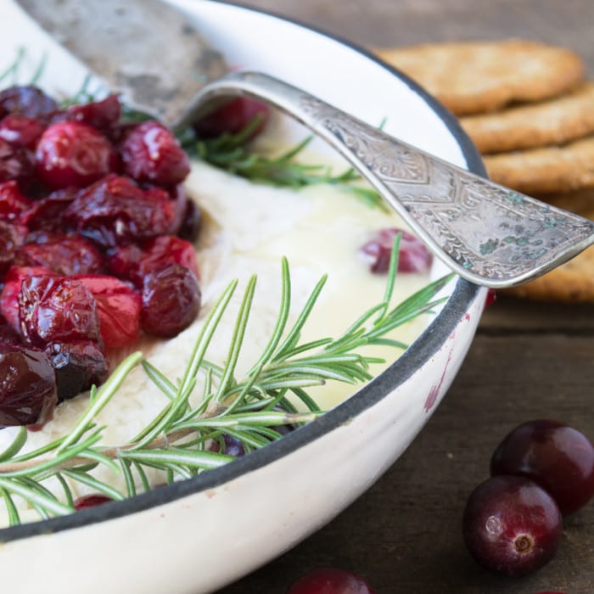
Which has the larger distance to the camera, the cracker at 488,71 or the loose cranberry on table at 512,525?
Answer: cracker
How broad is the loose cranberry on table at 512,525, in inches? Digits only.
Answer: 0.6
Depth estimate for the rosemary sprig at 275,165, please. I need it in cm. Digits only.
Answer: 25.9
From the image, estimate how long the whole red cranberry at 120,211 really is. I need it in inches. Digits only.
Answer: 0.7
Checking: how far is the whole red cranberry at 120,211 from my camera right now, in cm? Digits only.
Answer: 22.5
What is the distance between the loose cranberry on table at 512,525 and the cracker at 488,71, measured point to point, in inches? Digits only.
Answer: 5.6
